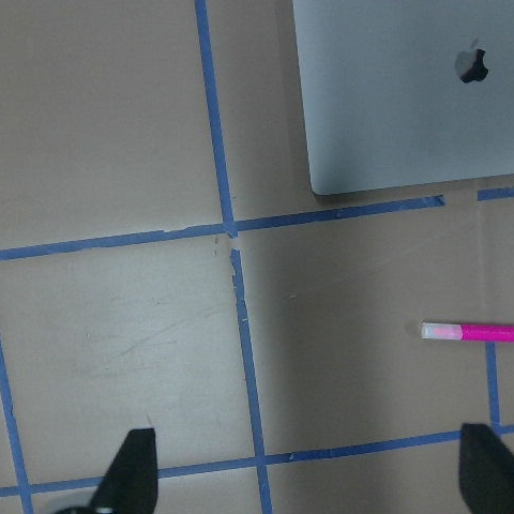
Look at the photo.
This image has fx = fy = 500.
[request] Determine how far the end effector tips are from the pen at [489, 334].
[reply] About 37.8 cm from the pen at [489, 334].
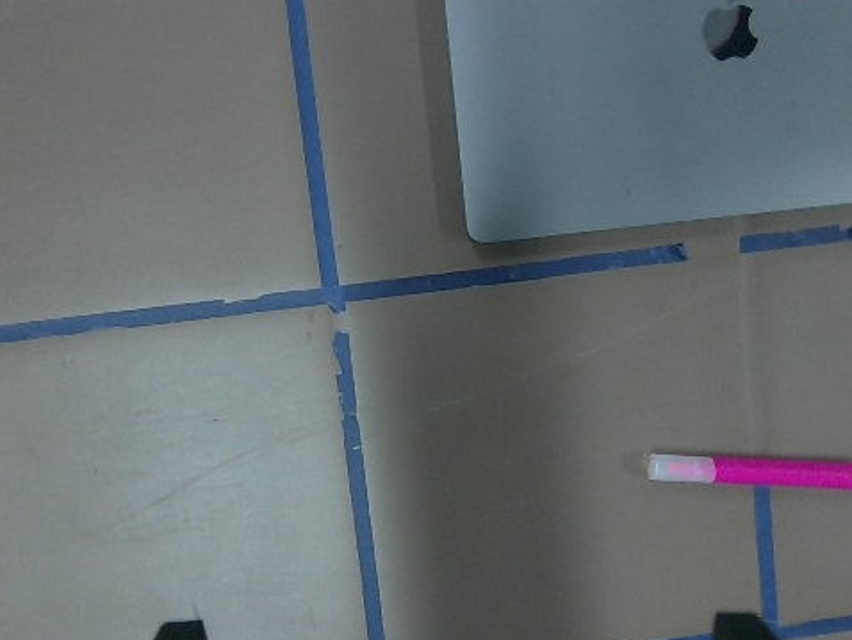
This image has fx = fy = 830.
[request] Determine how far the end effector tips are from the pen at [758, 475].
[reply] About 38.1 cm from the pen at [758, 475].
